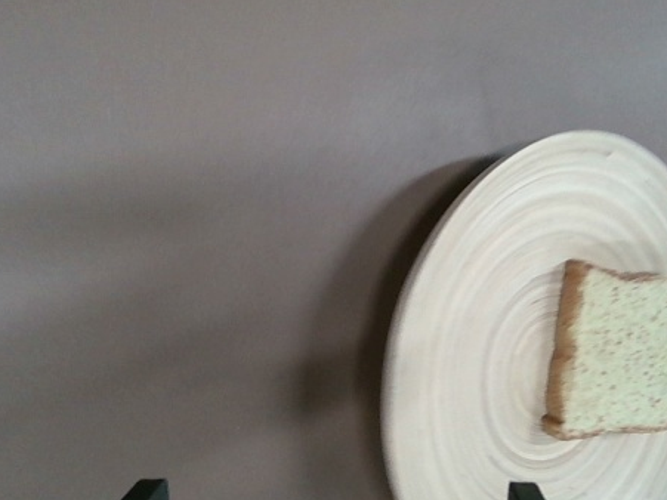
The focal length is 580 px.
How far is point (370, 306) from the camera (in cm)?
32.7
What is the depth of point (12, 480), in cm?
24.2
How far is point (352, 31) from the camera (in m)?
0.306
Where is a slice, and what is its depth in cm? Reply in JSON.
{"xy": [641, 343], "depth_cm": 39.2}
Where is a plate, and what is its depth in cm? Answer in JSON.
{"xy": [587, 196], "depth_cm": 36.3}
